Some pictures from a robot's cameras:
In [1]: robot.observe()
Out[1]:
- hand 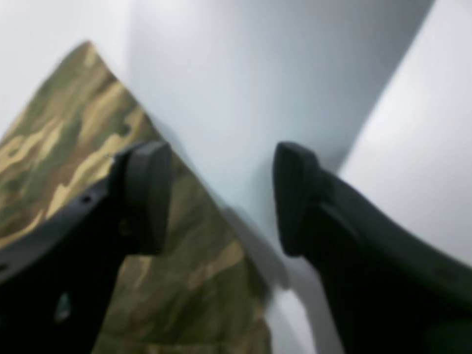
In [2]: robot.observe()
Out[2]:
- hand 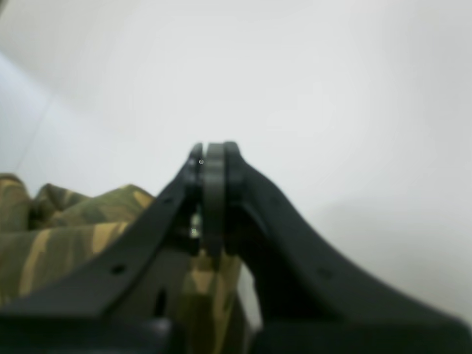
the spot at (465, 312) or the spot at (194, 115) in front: spot at (465, 312)
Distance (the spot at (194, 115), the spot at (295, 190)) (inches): 4.2
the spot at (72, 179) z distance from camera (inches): 10.3
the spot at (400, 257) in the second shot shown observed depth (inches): 5.9
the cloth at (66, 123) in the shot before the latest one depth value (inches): 7.3
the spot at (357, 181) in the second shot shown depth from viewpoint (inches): 6.6
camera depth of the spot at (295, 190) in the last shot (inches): 7.1
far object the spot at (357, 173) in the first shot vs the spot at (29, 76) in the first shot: spot at (29, 76) in the first shot
